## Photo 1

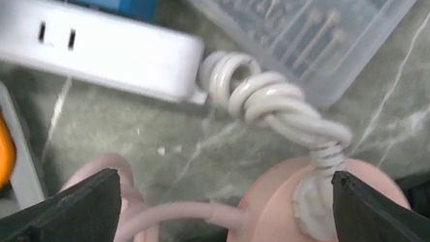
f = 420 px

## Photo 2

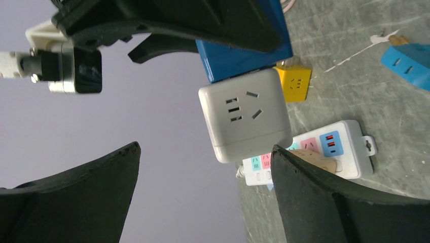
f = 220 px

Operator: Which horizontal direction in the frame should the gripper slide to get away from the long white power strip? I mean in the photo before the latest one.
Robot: Right.
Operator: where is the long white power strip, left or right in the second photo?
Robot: Right.
